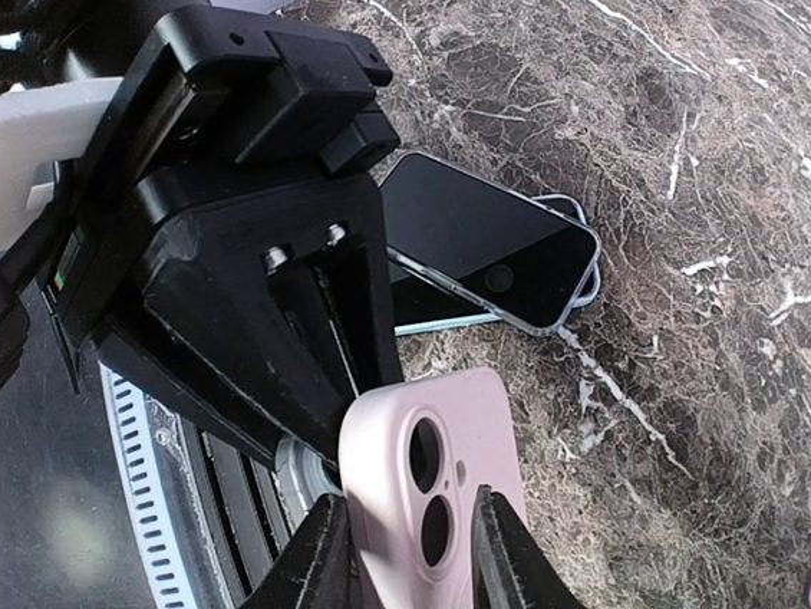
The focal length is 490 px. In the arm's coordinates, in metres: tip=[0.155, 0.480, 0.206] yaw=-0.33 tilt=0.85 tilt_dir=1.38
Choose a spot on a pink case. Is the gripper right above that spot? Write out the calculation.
Pink case: pixel (467, 407)
Where the gripper would land: (411, 515)
Error right in the picture: about 0.011 m
Error up in the picture: about 0.025 m
Picture right, in the arm's axes = (cos(yaw), sin(yaw)) = (cos(-0.33), sin(-0.33)) = (0.946, -0.324)
Picture up, in the arm's axes = (-sin(yaw), cos(yaw)) = (0.324, 0.946)
Move = error right * picture right + error up * picture up = 0.011 * (0.946, -0.324) + 0.025 * (0.324, 0.946) = (0.019, 0.020) m
New position = tip + move = (0.155, 0.480) + (0.019, 0.020) = (0.174, 0.500) m
Distance to move = sqrt(0.019^2 + 0.020^2) = 0.028 m
Lined up (within 0.02 m)? 0.028 >= 0.02, so no
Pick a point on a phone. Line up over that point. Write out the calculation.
Phone: pixel (517, 260)
Where the gripper would land: (411, 515)
Error right in the picture: about 0.038 m
Error up in the picture: about 0.126 m
Picture right, in the arm's axes = (cos(yaw), sin(yaw)) = (cos(-0.33), sin(-0.33)) = (0.946, -0.324)
Picture up, in the arm's axes = (-sin(yaw), cos(yaw)) = (0.324, 0.946)
Move = error right * picture right + error up * picture up = 0.038 * (0.946, -0.324) + 0.126 * (0.324, 0.946) = (0.077, 0.107) m
New position = tip + move = (0.155, 0.480) + (0.077, 0.107) = (0.232, 0.587) m
Distance to move = sqrt(0.077^2 + 0.107^2) = 0.132 m
Already lined up (within 0.02 m)? 0.132 >= 0.02, so no
